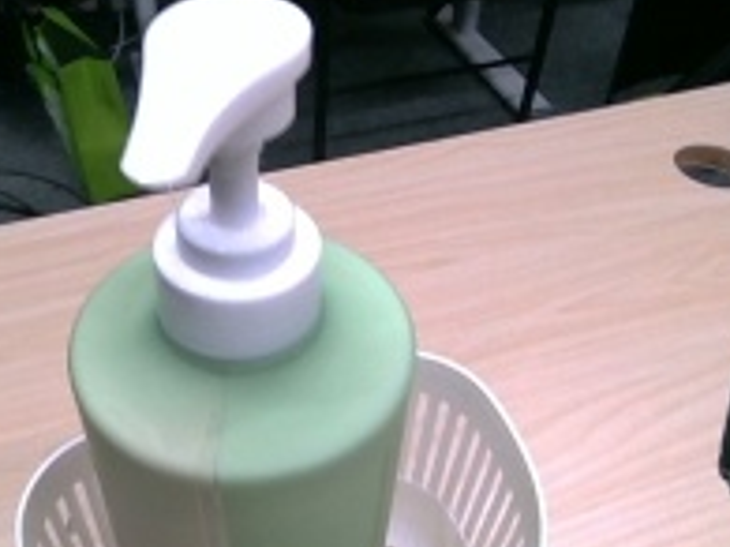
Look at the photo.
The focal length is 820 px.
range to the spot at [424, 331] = 440 millimeters.
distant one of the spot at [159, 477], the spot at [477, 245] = The spot at [477, 245].
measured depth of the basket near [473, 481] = 298 millimeters.
